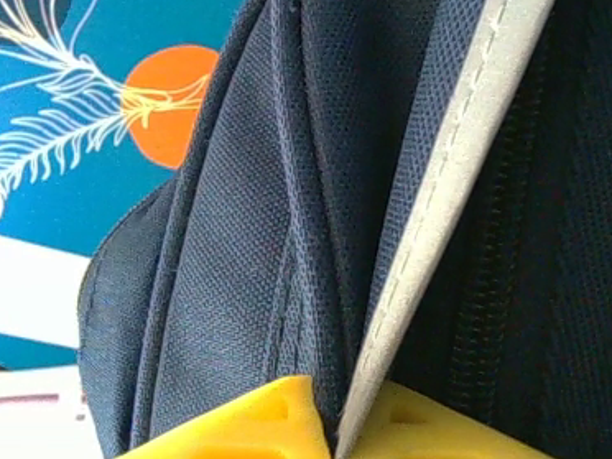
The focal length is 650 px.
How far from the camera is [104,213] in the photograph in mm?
838

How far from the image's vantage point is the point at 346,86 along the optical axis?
9.2 centimetres

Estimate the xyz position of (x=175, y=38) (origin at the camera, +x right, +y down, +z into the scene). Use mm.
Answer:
(-164, -239, 801)

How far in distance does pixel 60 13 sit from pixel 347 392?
31.24 inches

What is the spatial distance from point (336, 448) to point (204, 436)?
15 millimetres

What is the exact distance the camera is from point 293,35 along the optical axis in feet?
0.306

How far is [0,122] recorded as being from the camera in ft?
2.571

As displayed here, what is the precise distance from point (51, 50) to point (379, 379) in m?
0.796

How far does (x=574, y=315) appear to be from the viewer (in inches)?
3.67

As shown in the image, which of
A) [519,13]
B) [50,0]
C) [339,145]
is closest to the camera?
[519,13]

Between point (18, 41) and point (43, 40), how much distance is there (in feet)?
0.091

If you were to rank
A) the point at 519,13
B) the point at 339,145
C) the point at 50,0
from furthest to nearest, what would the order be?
the point at 50,0, the point at 339,145, the point at 519,13

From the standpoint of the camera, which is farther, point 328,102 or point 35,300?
point 35,300

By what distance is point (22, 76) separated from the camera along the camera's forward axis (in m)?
0.774

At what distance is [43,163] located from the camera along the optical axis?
80.7 cm

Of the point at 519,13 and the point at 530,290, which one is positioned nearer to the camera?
the point at 519,13

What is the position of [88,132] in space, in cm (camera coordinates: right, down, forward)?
(-27.1, -12.1, 80.8)

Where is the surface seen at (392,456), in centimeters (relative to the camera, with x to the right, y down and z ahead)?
(0.9, 2.4, 7.1)

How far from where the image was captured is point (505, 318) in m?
0.096

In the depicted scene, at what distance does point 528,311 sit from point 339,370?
32 mm

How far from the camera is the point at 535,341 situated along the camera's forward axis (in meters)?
0.096

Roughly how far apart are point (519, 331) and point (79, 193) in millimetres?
797
